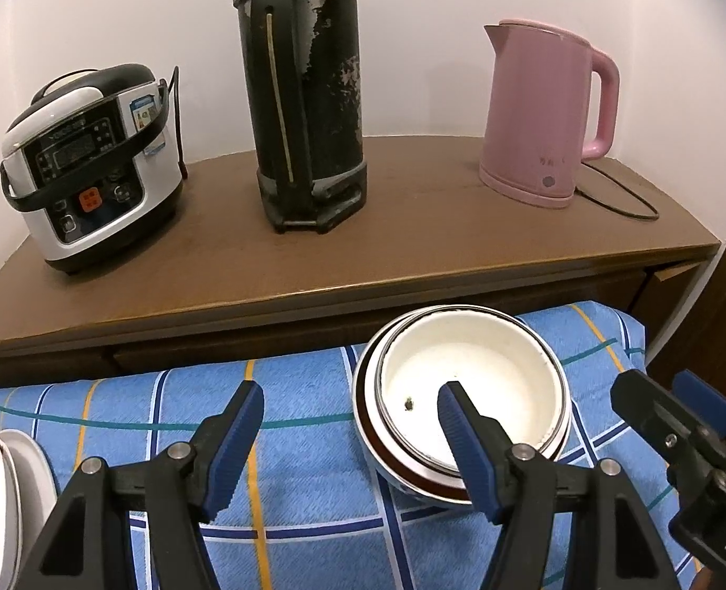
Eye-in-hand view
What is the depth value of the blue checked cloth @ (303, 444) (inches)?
7.6 in.

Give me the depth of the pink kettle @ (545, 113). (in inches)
11.3 in.

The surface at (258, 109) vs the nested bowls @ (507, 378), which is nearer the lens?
The nested bowls @ (507, 378).

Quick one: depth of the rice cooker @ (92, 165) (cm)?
19.7 cm.

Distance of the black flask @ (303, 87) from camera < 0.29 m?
Yes.

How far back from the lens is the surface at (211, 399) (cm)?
21.4 cm.

